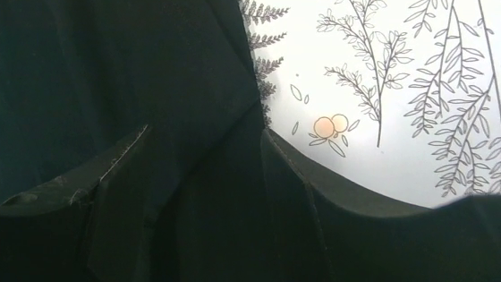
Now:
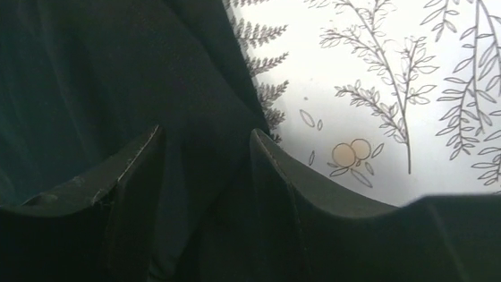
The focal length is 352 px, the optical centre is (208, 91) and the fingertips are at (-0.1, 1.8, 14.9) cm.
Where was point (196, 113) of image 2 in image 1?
[197, 74]
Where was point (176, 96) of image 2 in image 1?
[180, 57]
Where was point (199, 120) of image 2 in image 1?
[199, 81]
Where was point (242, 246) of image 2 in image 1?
[223, 201]
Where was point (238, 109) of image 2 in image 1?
[239, 75]
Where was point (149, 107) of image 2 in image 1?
[151, 65]
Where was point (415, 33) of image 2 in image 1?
[398, 28]
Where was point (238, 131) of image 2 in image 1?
[235, 97]
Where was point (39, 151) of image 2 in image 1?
[20, 102]
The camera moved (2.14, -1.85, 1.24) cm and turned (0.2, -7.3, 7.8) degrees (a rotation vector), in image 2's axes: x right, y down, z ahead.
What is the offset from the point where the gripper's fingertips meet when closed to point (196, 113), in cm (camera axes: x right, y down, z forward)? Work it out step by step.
In image 1: (197, 74)
Lens distortion: small
Corrected for the turn = (197, 74) rotated by (-0.2, 7.3, -7.8) degrees = (240, 74)
Parallax in x = 240 - 196 = 44 px
Pixels from centre = 240 - 208 = 32 px
Depth = (focal length × move right - pixels from centre × move ahead) / parallax = (352 × 2.14 - 32 × 1.24) / 44 = (753.28 - 39.68) / 44 = 713.6 / 44 = 16.2 cm
Right of the camera = (x - centre x) × depth / focal length = (196 - 208) × 16.2 / 352 = -0.6 cm
Down from the camera = (y - centre y) × depth / focal length = (113 - 91) × 16.2 / 352 = 1.0 cm
From the fingertips = (right, down, depth) - fingertips = (-0.6, 1.0, 16.2) - (-0.1, 1.8, 14.9) = (-0.5, -0.8, 1.3) cm
Between the fingers? maybe
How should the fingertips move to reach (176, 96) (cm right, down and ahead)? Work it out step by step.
In image 1: (180, 57)
Lens distortion: small
Corrected for the turn = (180, 57) rotated by (-0.2, 7.3, -7.8) degrees = (221, 59)
Parallax in x = 221 - 176 = 45 px
Pixels from centre = 221 - 208 = 13 px
Depth = (focal length × move right - pixels from centre × move ahead) / parallax = (352 × 2.14 - 13 × 1.24) / 45 = (753.28 - 16.12) / 45 = 737.16 / 45 = 16.4 cm
Right of the camera = (x - centre x) × depth / focal length = (176 - 208) × 16.4 / 352 = -1.5 cm
Down from the camera = (y - centre y) × depth / focal length = (96 - 91) × 16.4 / 352 = 0.2 cm
From the fingertips = (right, down, depth) - fingertips = (-1.5, 0.2, 16.4) - (-0.1, 1.8, 14.9) = (-1.4, -1.6, 1.5) cm
Between the fingers? no
